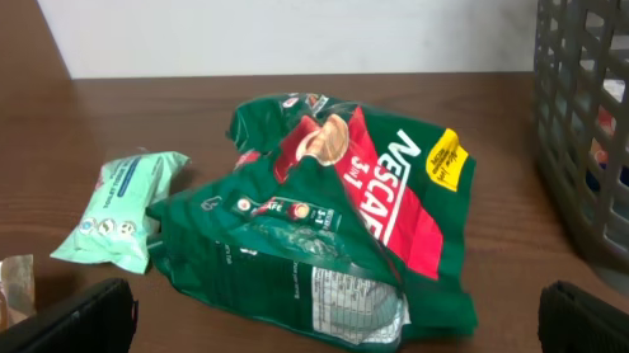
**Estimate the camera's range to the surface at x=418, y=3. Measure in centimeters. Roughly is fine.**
Maybe 54 centimeters.

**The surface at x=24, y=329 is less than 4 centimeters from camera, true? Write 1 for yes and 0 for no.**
0

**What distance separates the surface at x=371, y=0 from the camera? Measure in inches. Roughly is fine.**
It's about 22 inches away.

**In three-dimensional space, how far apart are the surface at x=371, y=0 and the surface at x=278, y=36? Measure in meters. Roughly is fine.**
Roughly 0.14 meters in a straight line.

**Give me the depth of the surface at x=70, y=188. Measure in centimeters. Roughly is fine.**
I'd estimate 45 centimeters.

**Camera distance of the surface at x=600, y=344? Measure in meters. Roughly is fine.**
Its depth is about 0.07 meters.

